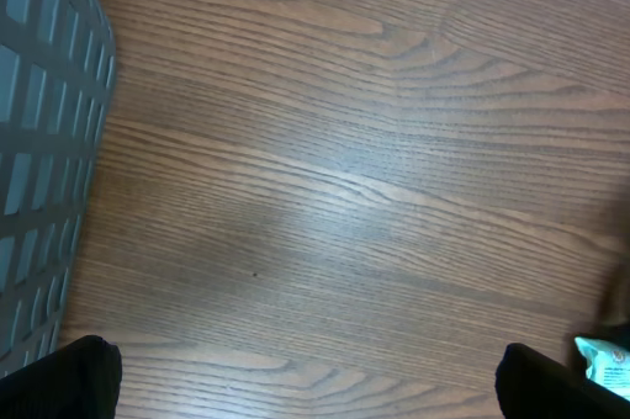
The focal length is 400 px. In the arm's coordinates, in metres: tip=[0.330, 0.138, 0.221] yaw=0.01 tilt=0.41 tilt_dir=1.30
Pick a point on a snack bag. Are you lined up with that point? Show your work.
Snack bag: pixel (628, 374)
Spot straight below the gripper: (270, 242)
Gap right in the picture ≈ 0.304 m
Gap up in the picture ≈ -0.112 m
Picture right, in the arm's axes = (cos(yaw), sin(yaw)) = (cos(0.01), sin(0.01)) = (1.000, 0.010)
Picture up, in the arm's axes = (-sin(yaw), cos(yaw)) = (-0.010, 1.000)
Move = gap right × picture right + gap up × picture up = 0.304 × (1.000, 0.010) + (-0.112) × (-0.010, 1.000) = (0.305, -0.109) m
Goal = tip + move = (0.330, 0.138) + (0.305, -0.109) = (0.635, 0.029) m
Length of the move = √(0.305² + (-0.109)²) = 0.324 m
Lined up (within 0.02 m)? 0.324 ≥ 0.02, so no
